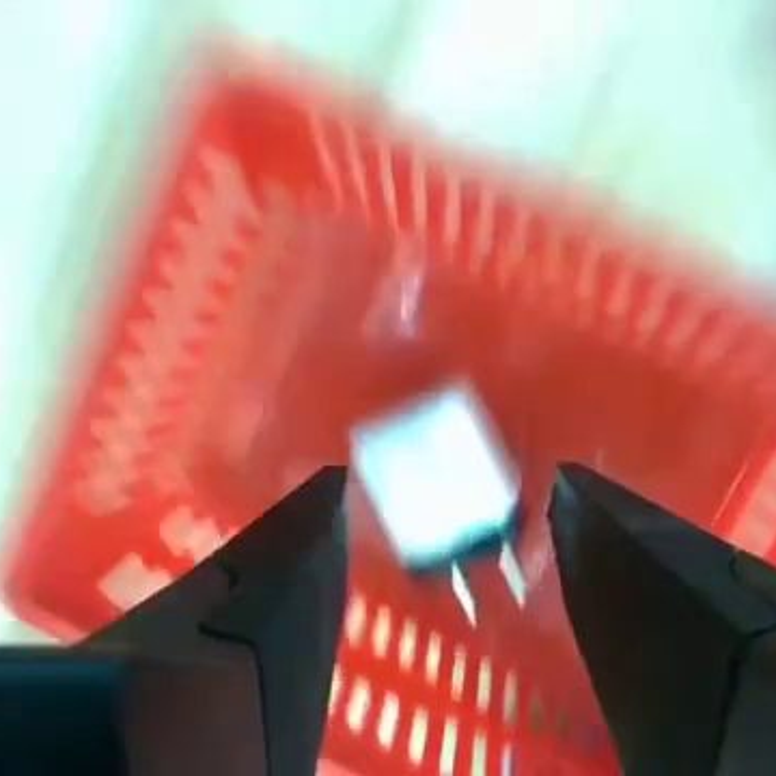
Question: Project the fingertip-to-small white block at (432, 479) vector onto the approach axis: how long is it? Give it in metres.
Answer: Around 0.048 m.

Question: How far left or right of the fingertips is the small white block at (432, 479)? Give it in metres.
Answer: Left by 0.003 m.

